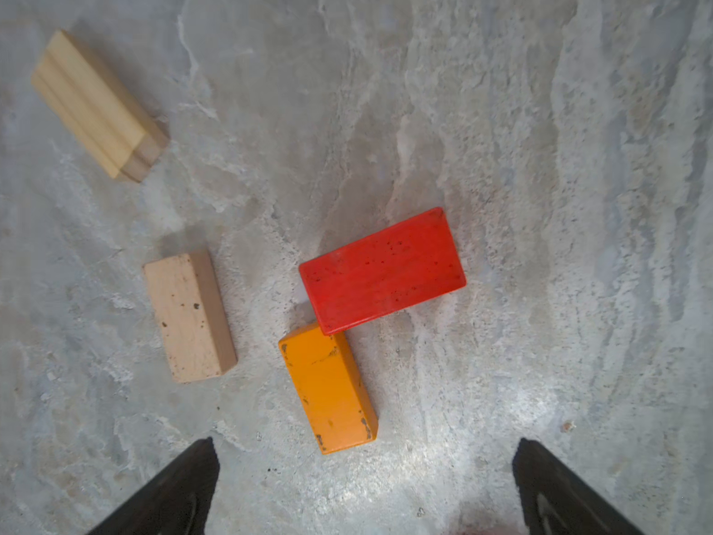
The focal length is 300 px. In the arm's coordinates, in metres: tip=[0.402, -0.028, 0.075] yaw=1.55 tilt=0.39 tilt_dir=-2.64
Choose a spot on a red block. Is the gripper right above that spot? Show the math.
Red block: at (383, 270)
Where the gripper would land: (385, 373)
Offset right in the picture ≈ 0.003 m
Offset up in the picture ≈ 0.052 m
Picture right, in the arm's axes = (cos(yaw), sin(yaw)) = (cos(1.55), sin(1.55)) = (0.021, 1.000)
Picture up, in the arm's axes = (-sin(yaw), cos(yaw)) = (-1.000, 0.021)
Move = offset right · picture right + offset up · picture up = 0.003 · (0.021, 1.000) + 0.052 · (-1.000, 0.021) = (-0.052, 0.004) m
New position = tip + move = (0.402, -0.028) + (-0.052, 0.004) = (0.350, -0.024) m
Distance to move = √((-0.052)² + 0.004²) = 0.052 m
Lined up (within 0.02 m)? 0.052 ≥ 0.02, so no
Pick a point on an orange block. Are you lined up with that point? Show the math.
Orange block: at (328, 388)
Where the gripper would land: (385, 373)
Offset right in the picture ≈ -0.025 m
Offset up in the picture ≈ -0.003 m
Picture right, in the arm's axes = (cos(yaw), sin(yaw)) = (cos(1.55), sin(1.55)) = (0.021, 1.000)
Picture up, in the arm's axes = (-sin(yaw), cos(yaw)) = (-1.000, 0.021)
Move = offset right · picture right + offset up · picture up = -0.025 · (0.021, 1.000) + (-0.003) · (-1.000, 0.021) = (0.002, -0.025) m
New position = tip + move = (0.402, -0.028) + (0.002, -0.025) = (0.404, -0.053) m
Distance to move = √(0.002² + (-0.025)²) = 0.025 m
Lined up (within 0.02 m)? 0.025 ≥ 0.02, so no
